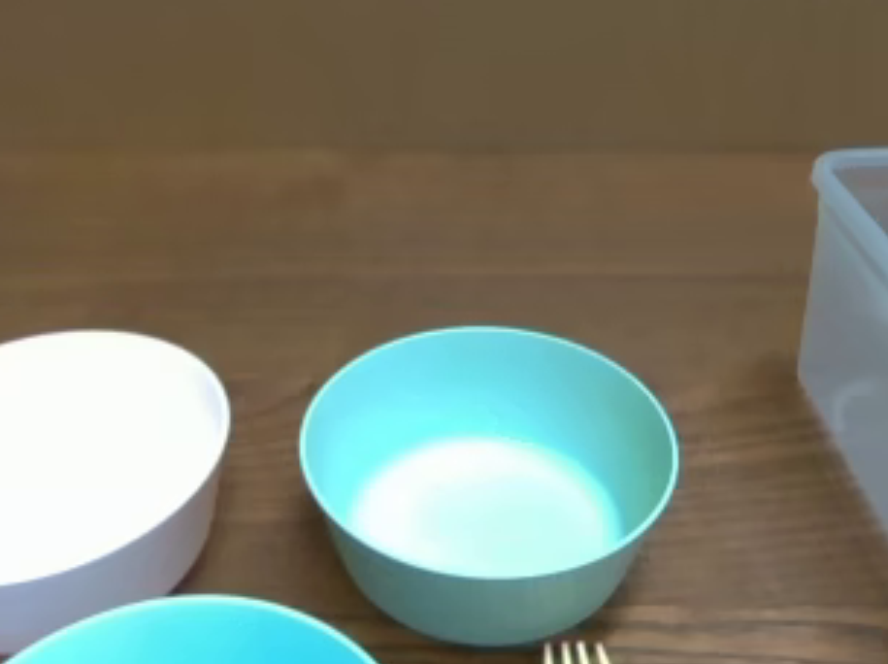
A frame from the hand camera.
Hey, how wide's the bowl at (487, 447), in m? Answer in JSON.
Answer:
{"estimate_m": 0.117}
